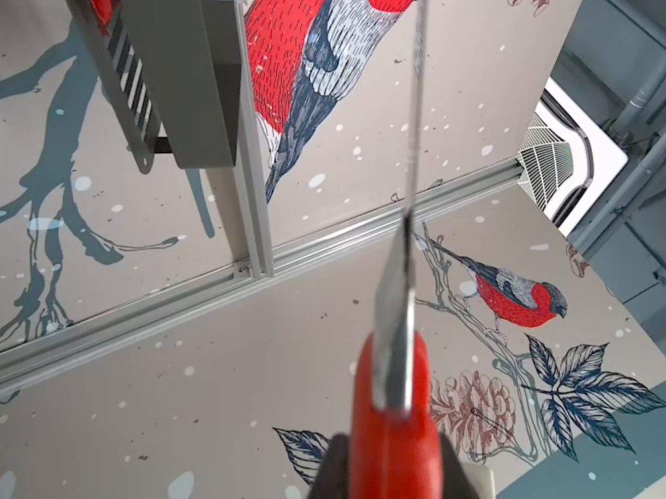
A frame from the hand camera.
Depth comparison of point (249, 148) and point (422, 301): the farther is point (422, 301).
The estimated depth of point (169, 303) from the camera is 71.0cm.
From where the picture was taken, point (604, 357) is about 67.5cm away.
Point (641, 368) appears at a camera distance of 66.6cm.
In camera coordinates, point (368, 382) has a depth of 7.3cm.
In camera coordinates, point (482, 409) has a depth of 64.6cm.
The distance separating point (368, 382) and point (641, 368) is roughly 77.9cm.
